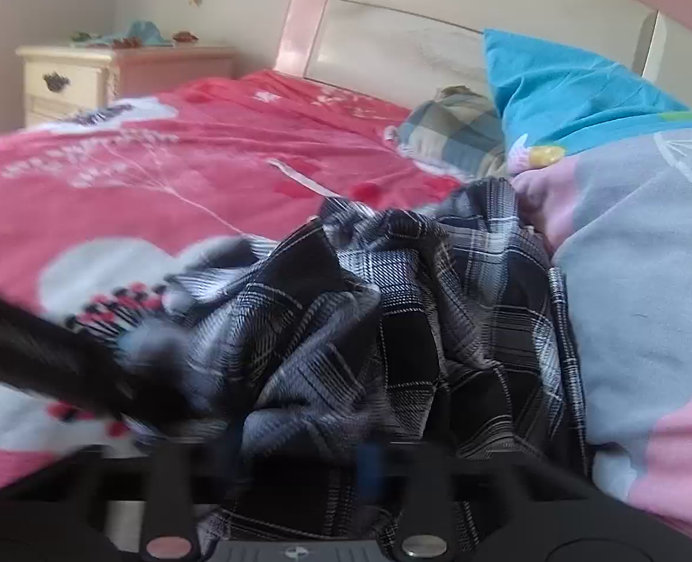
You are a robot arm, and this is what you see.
From the lens, the point at (82, 158) is about thirty-nine centimetres away.
For the point at (482, 494) versus the point at (417, 41), closer to the camera is the point at (482, 494).
Of the point at (485, 372) and the point at (546, 314), the shallower in depth is the point at (485, 372).
In this image, the depth of the point at (141, 172) is roughly thirty-eight centimetres.
The distance of the point at (252, 55) from the point at (417, 41) is about forty-eight centimetres.
The z-distance from the camera to the point at (252, 55) is one hundred centimetres.
